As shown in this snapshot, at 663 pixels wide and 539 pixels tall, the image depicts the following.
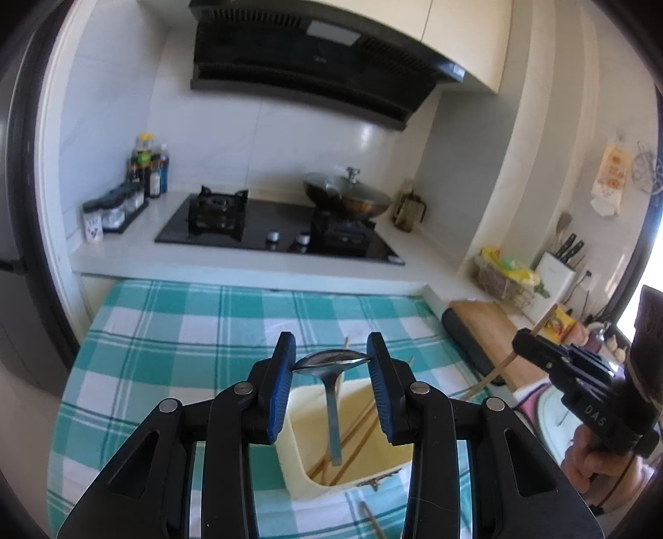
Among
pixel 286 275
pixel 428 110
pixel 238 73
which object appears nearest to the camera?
pixel 286 275

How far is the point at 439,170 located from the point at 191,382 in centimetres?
114.9

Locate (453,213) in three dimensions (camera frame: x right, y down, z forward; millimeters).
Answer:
(495, -241, 912)

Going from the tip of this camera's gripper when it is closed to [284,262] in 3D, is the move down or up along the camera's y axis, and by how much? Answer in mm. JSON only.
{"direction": "up", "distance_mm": 65}

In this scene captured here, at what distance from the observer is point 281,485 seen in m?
0.253

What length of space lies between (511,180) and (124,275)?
122.8cm

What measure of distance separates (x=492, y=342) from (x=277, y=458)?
53.0 centimetres

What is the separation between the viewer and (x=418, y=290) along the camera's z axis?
740 mm

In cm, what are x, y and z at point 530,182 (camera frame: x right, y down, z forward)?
(77.7, -35.5, 71.6)

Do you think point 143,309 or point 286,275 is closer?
point 143,309

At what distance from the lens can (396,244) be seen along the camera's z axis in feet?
3.122

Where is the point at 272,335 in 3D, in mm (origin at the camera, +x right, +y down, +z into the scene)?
(-114, 121, 493)

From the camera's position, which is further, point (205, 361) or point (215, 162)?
point (215, 162)

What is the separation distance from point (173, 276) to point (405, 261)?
69.1cm

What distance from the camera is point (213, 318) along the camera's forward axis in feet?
1.577

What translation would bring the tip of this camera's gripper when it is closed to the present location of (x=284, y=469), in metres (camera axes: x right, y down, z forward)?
(-0.057, 0.217, 0.126)

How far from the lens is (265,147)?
0.924 metres

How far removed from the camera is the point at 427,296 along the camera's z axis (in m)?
0.723

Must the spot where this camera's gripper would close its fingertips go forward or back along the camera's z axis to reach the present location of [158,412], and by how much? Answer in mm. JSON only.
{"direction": "back", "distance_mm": 72}

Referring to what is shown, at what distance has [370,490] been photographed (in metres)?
0.268

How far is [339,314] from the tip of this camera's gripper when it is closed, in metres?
0.477

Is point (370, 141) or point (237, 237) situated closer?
point (237, 237)

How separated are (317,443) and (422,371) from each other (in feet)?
0.949

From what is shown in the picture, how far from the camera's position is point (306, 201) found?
109.3 centimetres

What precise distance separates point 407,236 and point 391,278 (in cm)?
44.6

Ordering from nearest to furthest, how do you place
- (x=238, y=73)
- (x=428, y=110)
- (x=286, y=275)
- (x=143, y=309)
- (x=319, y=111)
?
(x=143, y=309) < (x=286, y=275) < (x=238, y=73) < (x=319, y=111) < (x=428, y=110)

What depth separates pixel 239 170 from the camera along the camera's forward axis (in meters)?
0.946
